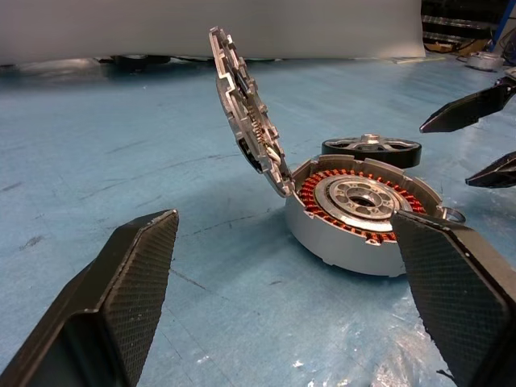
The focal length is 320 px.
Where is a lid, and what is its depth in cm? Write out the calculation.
Pixel: (255, 133)
Opposite edges: (209, 33), (284, 196)
Span in the image = sqrt((284 - 209)^2 + (196 - 33)^2) = 179 px
Actual span: about 8.1 cm
Distance from the camera = focal length * actual span / span in the image = 320 * 8.1 / 179 = 14.5 cm
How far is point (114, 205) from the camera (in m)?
0.207
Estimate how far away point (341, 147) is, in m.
0.269
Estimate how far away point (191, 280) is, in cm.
16.2
